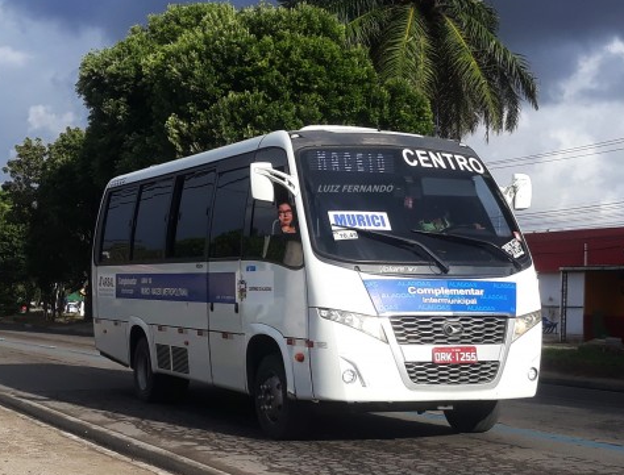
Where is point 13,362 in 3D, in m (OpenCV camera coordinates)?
(-6.01, 2.52, 21.69)

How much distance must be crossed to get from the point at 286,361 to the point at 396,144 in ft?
8.24

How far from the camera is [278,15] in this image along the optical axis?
29.7 meters

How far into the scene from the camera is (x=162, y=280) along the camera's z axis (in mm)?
13490

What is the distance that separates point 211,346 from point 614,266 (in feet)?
123

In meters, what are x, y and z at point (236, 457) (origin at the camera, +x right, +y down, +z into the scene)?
(-0.68, 1.97, 9.60)

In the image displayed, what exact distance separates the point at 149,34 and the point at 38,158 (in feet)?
76.6

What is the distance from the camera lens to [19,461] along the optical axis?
29.6 ft

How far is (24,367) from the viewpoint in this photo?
20110mm

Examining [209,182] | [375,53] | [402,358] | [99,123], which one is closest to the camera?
[402,358]

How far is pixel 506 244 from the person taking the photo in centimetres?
1044

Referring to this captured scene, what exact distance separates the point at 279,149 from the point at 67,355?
1495 cm

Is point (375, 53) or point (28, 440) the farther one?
point (375, 53)

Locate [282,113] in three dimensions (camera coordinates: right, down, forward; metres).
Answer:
(-0.76, -3.20, 27.76)

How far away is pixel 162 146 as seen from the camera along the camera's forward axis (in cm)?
3228

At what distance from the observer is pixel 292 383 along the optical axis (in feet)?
32.8

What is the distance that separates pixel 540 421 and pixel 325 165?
4.19 metres

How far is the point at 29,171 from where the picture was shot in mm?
59817

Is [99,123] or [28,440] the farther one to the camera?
[99,123]

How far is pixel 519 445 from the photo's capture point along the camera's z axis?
33.8 ft

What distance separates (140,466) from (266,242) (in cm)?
270

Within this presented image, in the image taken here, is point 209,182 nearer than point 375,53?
Yes

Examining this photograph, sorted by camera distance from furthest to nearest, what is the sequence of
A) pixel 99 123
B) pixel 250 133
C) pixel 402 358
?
pixel 99 123, pixel 250 133, pixel 402 358
